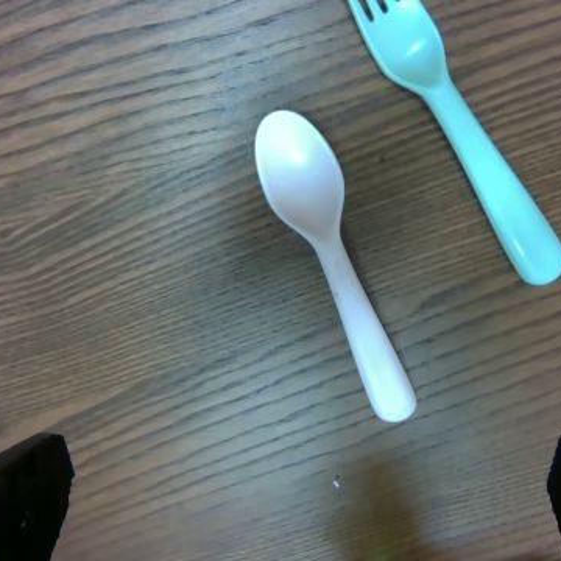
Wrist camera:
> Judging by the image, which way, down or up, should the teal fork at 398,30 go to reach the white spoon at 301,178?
Down.
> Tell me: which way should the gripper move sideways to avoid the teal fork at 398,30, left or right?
Left.
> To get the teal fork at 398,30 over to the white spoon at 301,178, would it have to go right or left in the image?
Left.
